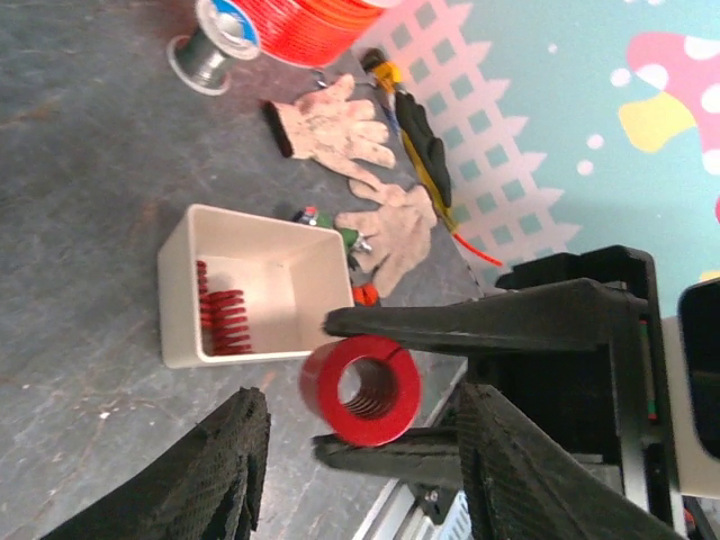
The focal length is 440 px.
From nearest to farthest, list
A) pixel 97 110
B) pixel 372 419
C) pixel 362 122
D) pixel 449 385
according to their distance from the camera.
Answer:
pixel 372 419
pixel 97 110
pixel 449 385
pixel 362 122

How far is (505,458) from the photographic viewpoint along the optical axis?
6.6cm

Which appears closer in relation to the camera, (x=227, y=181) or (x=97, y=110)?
(x=97, y=110)

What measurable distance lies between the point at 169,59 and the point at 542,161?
1.682ft

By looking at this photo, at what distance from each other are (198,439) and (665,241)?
2.313 ft

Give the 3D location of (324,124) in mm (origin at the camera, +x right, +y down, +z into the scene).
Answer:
(-52, -185, 539)

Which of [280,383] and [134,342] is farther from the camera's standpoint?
[280,383]

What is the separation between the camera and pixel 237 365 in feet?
1.201

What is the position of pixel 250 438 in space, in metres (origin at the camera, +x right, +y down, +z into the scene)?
(-0.021, 0.030, 0.080)

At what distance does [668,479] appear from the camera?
0.411 feet

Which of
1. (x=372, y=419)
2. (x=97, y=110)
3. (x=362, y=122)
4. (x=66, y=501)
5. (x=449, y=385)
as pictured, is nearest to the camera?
(x=372, y=419)

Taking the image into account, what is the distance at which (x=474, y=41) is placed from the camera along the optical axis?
641mm

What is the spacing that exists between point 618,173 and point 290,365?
51.9 cm

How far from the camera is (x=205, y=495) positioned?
0.061 metres

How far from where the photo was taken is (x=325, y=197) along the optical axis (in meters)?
0.515

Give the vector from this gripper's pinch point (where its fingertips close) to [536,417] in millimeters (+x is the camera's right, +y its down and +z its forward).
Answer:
(54, 12, 45)

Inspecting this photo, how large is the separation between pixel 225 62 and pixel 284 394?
31.1cm

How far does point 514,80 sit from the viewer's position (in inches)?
24.87

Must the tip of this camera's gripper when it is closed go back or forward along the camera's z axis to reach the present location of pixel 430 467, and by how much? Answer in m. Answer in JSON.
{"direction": "forward", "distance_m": 0.028}

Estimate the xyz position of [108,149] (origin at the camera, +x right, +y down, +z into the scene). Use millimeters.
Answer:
(-206, -100, 347)

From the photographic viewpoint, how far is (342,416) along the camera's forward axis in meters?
0.112

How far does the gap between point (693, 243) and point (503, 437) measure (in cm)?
67.9

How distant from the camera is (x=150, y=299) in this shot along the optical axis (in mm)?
332

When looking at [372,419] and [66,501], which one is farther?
[66,501]

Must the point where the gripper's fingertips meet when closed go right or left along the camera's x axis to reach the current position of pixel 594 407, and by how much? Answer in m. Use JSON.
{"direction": "right", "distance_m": 0.065}

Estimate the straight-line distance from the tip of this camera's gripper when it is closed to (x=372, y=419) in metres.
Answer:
0.021
